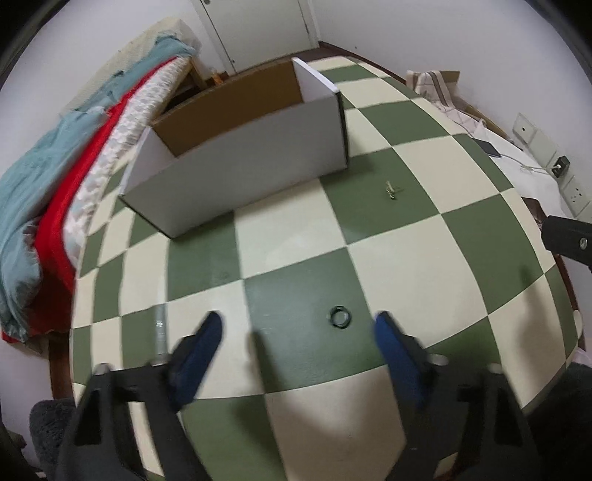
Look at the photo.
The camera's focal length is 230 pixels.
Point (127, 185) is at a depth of 14.0 centimeters.
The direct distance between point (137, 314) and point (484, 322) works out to 27.7 centimeters.
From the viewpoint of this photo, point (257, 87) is 19.3 centimeters away.
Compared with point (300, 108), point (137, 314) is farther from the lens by 4.5 centimeters.
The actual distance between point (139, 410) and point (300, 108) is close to 27.0 centimeters.
